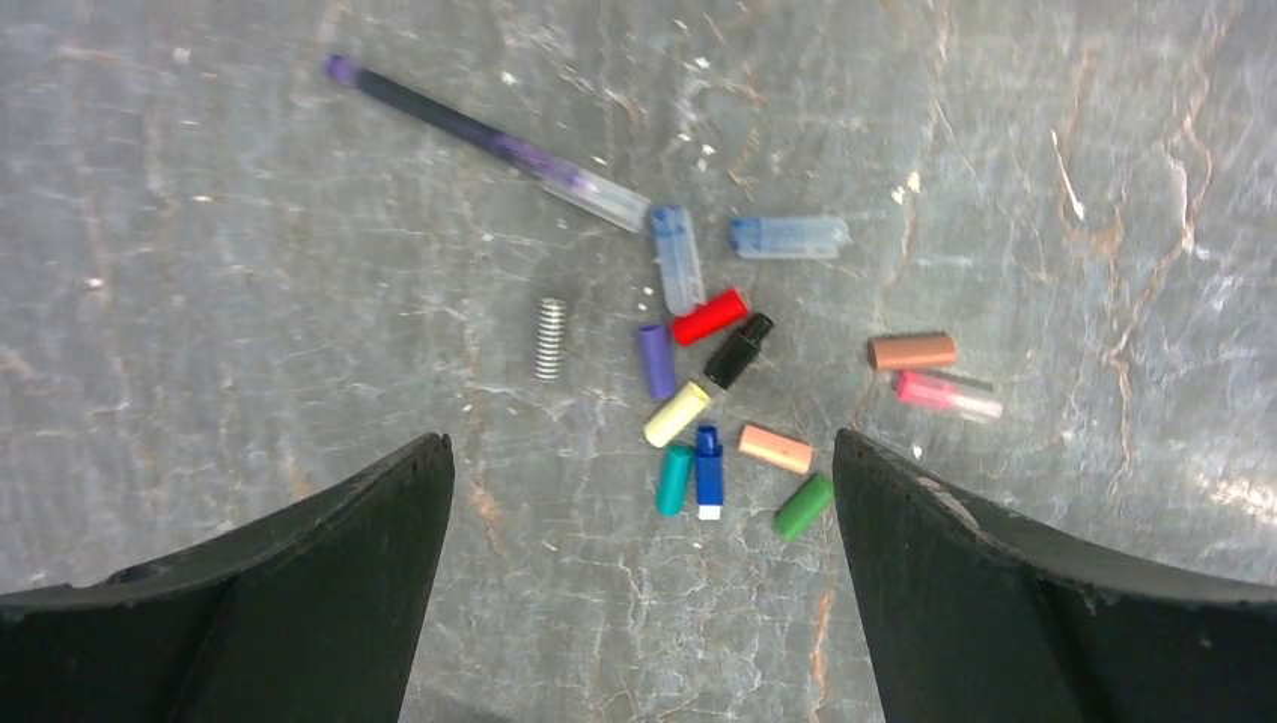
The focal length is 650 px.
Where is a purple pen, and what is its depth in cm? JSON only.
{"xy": [569, 181], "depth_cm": 25.6}
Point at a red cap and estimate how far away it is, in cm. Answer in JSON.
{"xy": [725, 309], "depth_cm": 26.1}
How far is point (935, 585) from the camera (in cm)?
9.5
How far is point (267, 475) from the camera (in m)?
0.332
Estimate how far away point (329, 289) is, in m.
0.295
